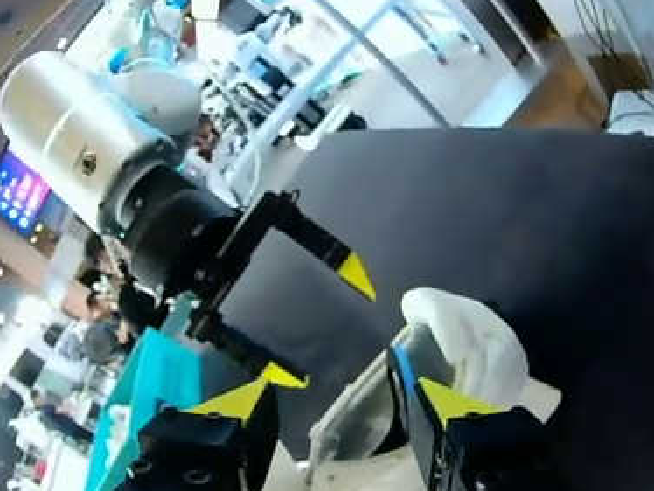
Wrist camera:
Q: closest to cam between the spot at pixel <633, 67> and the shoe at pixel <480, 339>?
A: the shoe at pixel <480, 339>
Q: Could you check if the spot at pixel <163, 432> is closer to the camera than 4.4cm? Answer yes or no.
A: No
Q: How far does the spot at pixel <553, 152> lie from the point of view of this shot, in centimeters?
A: 32.6cm or so.
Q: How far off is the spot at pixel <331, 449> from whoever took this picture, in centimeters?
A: Depth: 19.8cm.
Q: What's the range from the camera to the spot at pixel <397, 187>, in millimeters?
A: Depth: 543mm.
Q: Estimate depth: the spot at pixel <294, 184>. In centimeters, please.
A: 99.8cm or so.
